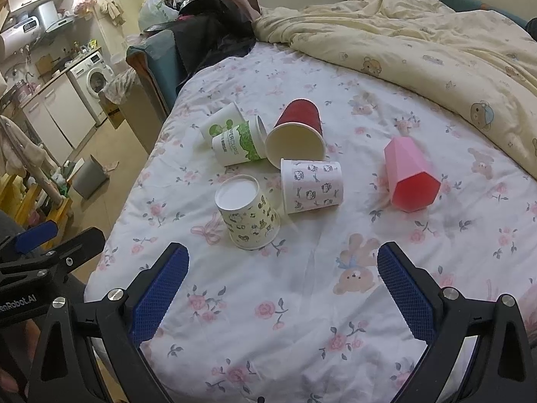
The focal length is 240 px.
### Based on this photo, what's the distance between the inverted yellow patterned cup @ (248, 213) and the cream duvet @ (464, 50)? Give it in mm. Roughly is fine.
736 millimetres.

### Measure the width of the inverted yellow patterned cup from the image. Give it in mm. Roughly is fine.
58 millimetres.

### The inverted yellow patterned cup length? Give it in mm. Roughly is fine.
93 millimetres.

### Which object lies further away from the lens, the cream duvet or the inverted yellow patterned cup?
The cream duvet.

